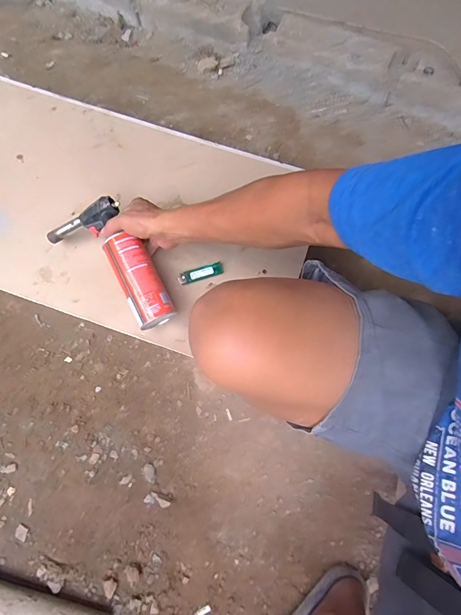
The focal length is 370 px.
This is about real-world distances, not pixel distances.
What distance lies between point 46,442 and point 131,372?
9.08 inches

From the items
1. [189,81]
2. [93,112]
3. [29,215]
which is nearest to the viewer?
[29,215]

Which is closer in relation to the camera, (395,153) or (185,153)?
(185,153)

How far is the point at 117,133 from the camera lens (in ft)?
2.552

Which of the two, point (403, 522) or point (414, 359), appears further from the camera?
point (403, 522)

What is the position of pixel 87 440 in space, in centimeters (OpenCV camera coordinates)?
(-31.3, 29.3, 81.3)

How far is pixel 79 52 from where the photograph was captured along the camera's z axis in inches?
44.68

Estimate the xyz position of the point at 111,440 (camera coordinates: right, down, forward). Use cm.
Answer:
(-26.2, 29.4, 81.6)

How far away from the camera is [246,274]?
2.277 ft

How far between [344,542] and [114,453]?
1.667ft

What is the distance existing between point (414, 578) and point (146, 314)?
1.610 ft

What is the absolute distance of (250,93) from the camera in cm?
110.7

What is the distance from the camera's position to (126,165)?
2.507 ft

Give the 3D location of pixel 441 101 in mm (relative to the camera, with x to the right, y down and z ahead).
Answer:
(569, -554, 998)

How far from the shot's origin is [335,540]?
0.739 m

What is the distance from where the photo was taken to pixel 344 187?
0.351 meters

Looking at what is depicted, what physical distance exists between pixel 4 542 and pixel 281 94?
4.304ft

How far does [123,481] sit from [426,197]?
78.1 centimetres

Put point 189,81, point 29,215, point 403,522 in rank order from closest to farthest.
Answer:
point 403,522
point 29,215
point 189,81

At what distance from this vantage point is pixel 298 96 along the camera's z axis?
1.089 m

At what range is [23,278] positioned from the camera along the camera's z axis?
67.8 cm

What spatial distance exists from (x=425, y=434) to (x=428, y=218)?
0.249 m

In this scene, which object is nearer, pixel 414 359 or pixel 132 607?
pixel 414 359
